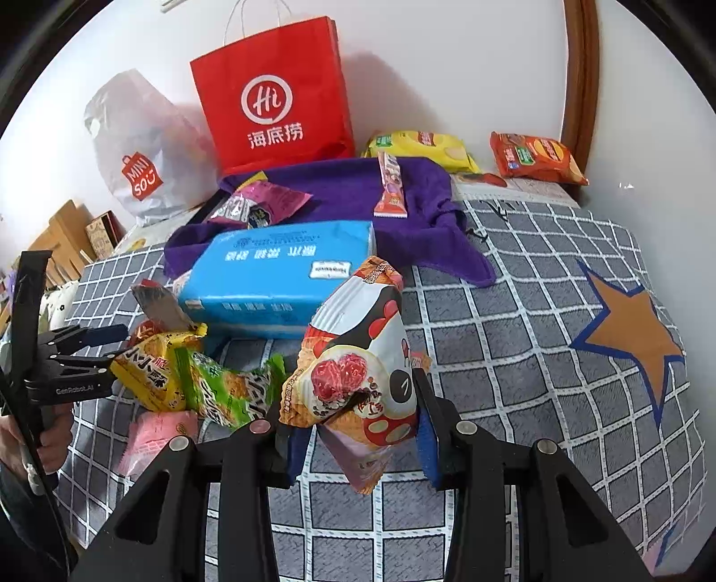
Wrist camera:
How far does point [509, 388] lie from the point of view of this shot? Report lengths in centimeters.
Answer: 16.9 centimeters
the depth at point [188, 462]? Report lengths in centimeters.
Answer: 5.6 centimeters
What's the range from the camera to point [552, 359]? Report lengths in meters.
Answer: 0.173 meters
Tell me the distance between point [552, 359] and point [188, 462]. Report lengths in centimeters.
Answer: 22.7 centimeters
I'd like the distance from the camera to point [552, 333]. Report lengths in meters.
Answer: 0.189 meters
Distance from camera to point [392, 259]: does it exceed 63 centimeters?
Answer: no
